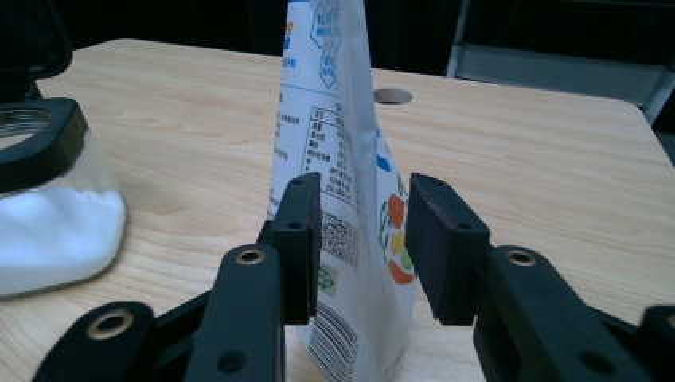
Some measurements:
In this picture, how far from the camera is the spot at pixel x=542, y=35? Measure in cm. 131.2 centimeters
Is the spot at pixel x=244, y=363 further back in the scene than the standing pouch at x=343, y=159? Nope
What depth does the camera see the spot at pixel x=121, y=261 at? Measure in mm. 206 millimeters
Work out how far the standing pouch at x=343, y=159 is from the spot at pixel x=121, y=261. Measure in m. 0.179 meters
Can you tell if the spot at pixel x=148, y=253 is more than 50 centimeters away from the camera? Nope
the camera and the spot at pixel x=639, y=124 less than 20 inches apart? Yep
